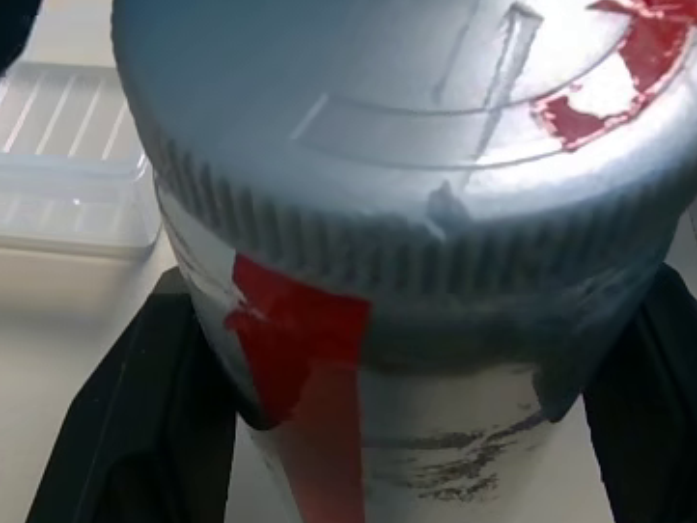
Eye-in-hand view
**Need depth of point <647, 14> from the camera.
(1) 7 cm
(2) 3 cm
(3) 2 cm
(4) 4 cm**
1

**Need depth of the bottle at <441, 95> from the camera. Round it.**
6 cm

**Need depth of point <375, 296> from the camera.
(1) 11 cm
(2) 6 cm**
2

